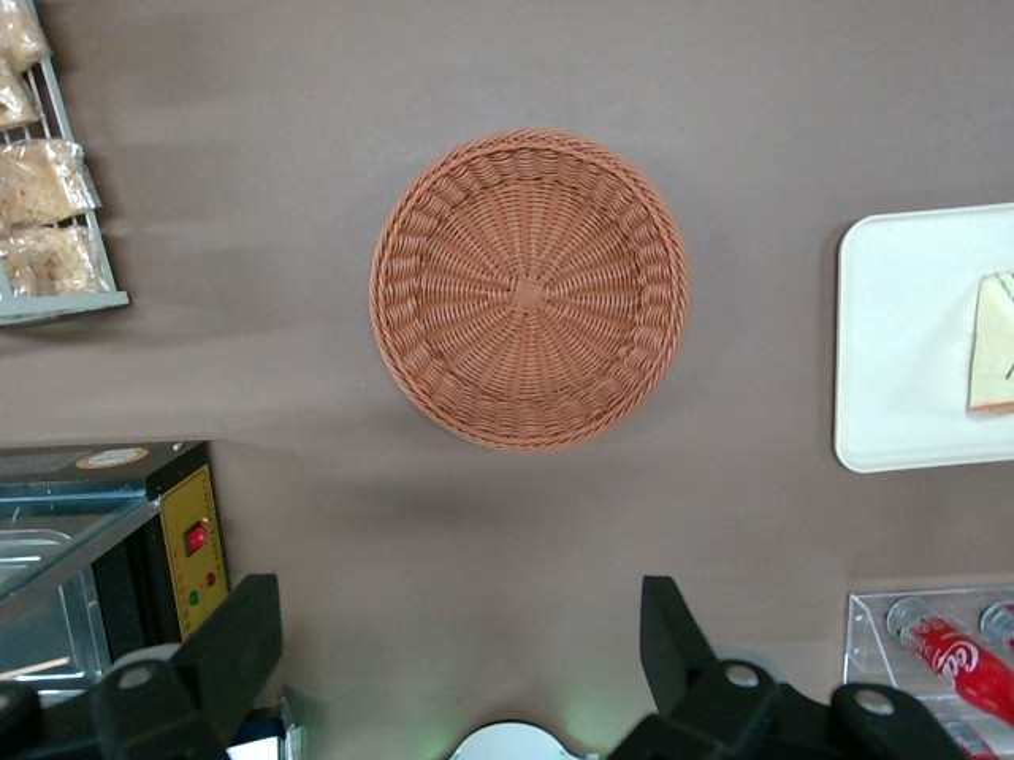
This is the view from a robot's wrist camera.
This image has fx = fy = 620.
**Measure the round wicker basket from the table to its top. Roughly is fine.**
Around 6 centimeters

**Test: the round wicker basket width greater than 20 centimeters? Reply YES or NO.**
YES

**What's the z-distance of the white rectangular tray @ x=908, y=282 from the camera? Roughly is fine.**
Around 62 centimeters

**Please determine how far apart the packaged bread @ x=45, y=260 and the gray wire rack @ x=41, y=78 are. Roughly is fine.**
Around 17 centimeters

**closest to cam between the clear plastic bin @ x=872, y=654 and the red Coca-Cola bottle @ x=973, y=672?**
The red Coca-Cola bottle

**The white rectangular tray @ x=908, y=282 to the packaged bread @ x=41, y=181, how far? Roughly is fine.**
Around 83 centimeters

